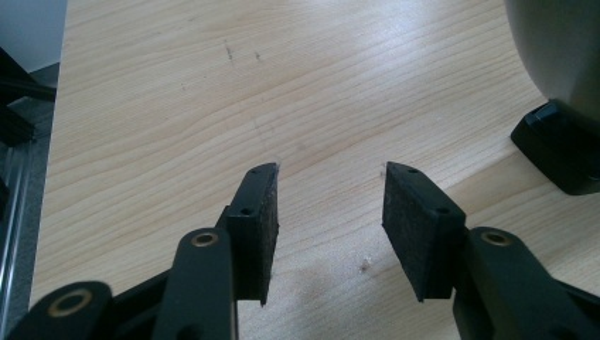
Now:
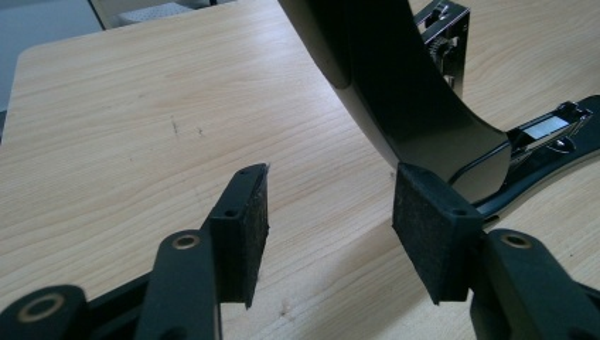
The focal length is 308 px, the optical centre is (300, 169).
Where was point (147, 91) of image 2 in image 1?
[198, 14]
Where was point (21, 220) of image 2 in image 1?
[81, 151]
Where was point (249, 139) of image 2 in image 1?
[315, 64]
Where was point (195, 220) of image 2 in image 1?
[256, 156]
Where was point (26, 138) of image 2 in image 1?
[80, 68]
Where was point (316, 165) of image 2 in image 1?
[399, 93]
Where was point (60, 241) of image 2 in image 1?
[117, 174]
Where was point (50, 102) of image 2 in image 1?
[100, 31]
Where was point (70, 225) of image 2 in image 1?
[125, 158]
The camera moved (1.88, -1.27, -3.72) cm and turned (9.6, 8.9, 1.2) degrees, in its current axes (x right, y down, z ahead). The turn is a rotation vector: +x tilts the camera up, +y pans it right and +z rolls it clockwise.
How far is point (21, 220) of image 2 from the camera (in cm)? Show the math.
In image 1: (81, 151)
Lens distortion: small
Without the rotation = (81, 151) rotated by (-9.6, -8.9, -1.2) degrees = (-2, 210)
Parallax in x = -2 − 21 = -23 px
Pixels from centre = -2 − 300 = -302 px
Depth = (focal length × move right − pixels from centre × move ahead) ÷ parallax = (308 × 1.88 − (-302) × (-3.72)) ÷ (-23) = (579.04 − 1123.44) ÷ (-23) = -544.4 ÷ (-23) = 23.7 cm
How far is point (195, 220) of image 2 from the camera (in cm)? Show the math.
In image 1: (256, 156)
Lens distortion: small
Without the rotation = (256, 156) rotated by (-9.6, -8.9, -1.2) degrees = (205, 210)
Parallax in x = 205 − 195 = 10 px
Pixels from centre = 205 − 300 = -95 px
Depth = (focal length × move right − pixels from centre × move ahead) ÷ parallax = (308 × 1.88 − (-95) × (-3.72)) ÷ 10 = (579.04 − 353.4) ÷ 10 = 225.64 ÷ 10 = 22.6 cm
